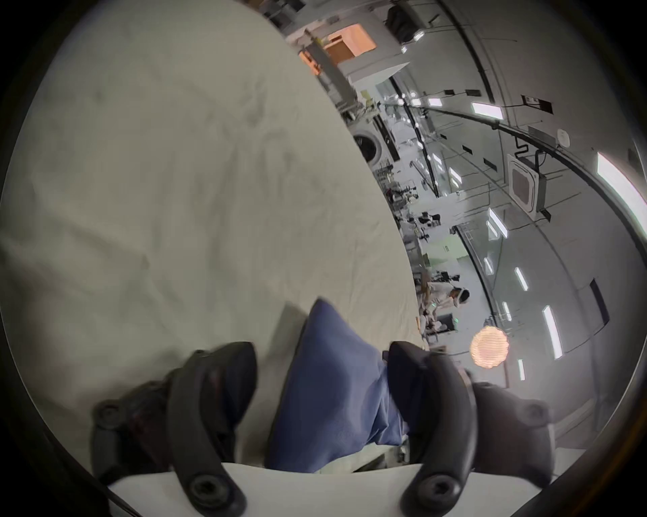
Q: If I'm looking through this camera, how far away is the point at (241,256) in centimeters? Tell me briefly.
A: Roughly 11.2 centimetres from the viewpoint.
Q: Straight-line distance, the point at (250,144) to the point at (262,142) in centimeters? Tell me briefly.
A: Around 2.0 centimetres, point to point.
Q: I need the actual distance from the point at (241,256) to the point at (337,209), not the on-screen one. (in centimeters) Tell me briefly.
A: Estimated: 19.4 centimetres.
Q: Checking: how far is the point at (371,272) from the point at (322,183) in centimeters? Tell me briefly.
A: Approximately 18.4 centimetres.
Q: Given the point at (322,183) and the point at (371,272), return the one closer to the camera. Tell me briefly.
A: the point at (322,183)
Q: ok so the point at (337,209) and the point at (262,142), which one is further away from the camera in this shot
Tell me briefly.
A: That's the point at (337,209).
